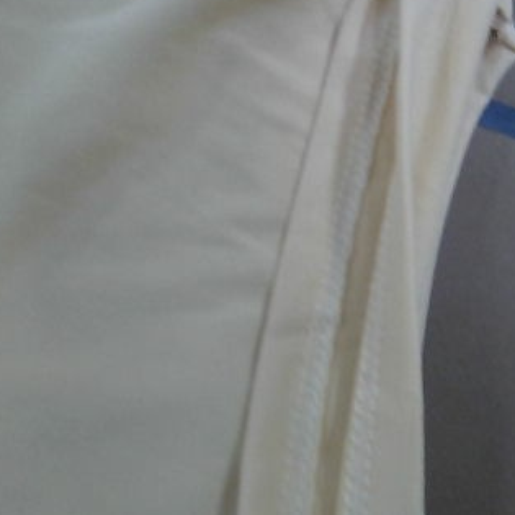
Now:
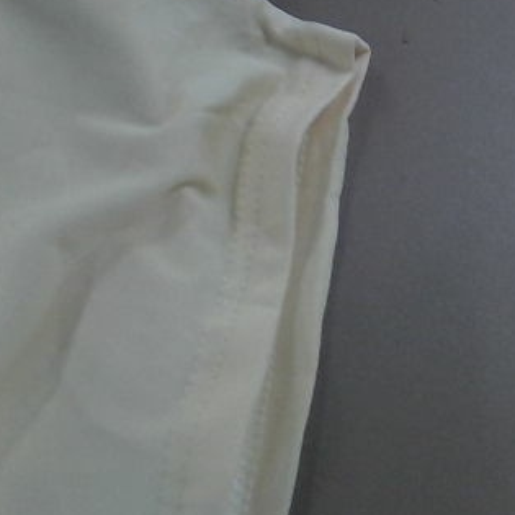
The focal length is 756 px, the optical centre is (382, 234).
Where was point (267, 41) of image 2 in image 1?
out of view
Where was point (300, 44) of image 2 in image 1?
out of view
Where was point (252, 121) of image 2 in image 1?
out of view
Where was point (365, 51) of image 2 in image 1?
out of view
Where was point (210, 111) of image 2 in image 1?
out of view
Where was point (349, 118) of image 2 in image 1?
out of view
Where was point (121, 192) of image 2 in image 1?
out of view
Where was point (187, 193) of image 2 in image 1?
out of view
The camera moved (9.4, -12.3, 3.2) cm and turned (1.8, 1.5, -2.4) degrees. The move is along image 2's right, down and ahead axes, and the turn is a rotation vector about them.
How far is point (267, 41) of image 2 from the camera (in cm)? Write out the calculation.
Same point in image 1: out of view, so can't triangulate
Depth ≈ 25.7 cm
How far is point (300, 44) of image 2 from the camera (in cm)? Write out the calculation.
Same point in image 1: out of view, so can't triangulate
Depth ≈ 25.8 cm
